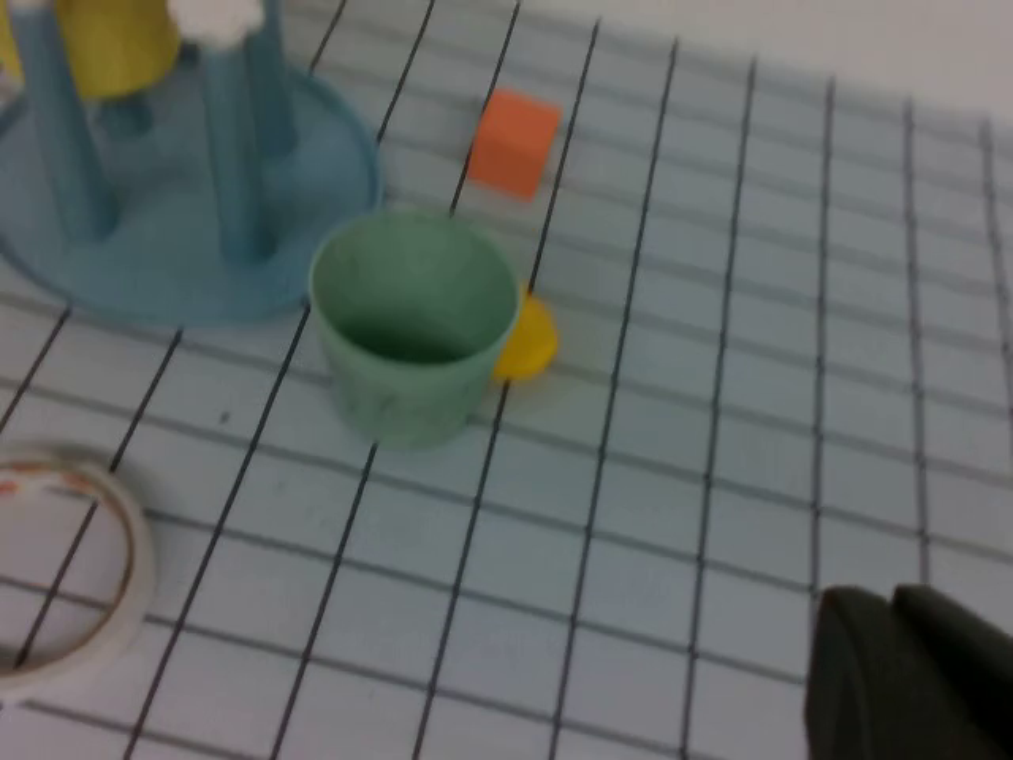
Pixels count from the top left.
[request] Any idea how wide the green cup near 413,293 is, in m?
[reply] 0.074
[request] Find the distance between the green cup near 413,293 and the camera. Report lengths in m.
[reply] 0.397
